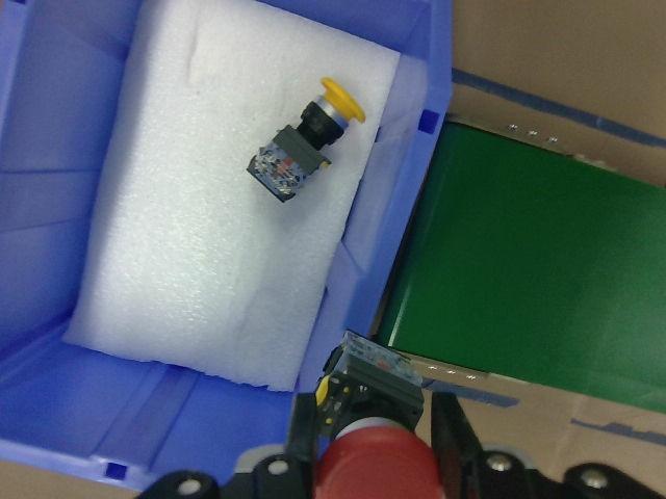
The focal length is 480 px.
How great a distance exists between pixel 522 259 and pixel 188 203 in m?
0.225

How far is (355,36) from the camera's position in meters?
0.322

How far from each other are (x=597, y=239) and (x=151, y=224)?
0.982 ft

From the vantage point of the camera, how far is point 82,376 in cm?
30.9

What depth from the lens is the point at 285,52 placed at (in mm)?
320

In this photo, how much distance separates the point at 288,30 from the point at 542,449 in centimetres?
39.9

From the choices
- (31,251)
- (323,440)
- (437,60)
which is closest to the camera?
(323,440)

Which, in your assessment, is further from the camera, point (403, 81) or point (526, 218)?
point (526, 218)

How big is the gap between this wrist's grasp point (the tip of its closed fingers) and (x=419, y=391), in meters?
0.026

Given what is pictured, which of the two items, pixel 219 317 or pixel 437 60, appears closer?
pixel 437 60

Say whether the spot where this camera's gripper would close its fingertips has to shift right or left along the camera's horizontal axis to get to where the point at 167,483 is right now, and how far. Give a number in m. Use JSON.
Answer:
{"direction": "left", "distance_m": 0.049}

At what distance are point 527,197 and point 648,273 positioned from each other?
0.347 ft

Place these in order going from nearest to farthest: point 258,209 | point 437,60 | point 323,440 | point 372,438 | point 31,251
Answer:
point 372,438 < point 323,440 < point 437,60 < point 31,251 < point 258,209

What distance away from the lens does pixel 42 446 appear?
238 millimetres

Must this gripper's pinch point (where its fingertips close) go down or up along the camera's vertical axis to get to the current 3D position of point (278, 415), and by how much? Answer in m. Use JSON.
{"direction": "down", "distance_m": 0.056}

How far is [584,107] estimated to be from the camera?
14.79 inches

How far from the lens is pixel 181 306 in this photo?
33.8cm

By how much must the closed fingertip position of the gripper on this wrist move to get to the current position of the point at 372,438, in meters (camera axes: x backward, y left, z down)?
(0.027, 0.002, -0.006)

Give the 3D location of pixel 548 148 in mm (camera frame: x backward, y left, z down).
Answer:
(-305, -135, -65)

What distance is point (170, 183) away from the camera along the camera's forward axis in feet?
1.064

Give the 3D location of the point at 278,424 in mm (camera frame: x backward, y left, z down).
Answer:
(-322, 38, 116)

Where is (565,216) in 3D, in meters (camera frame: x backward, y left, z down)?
(-0.314, -0.150, -0.023)

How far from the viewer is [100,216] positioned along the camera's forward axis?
12.74 inches

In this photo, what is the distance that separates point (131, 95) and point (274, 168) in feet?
0.356

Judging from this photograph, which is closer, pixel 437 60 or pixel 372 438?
pixel 372 438

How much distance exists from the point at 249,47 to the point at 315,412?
256mm

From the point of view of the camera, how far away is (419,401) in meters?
0.170
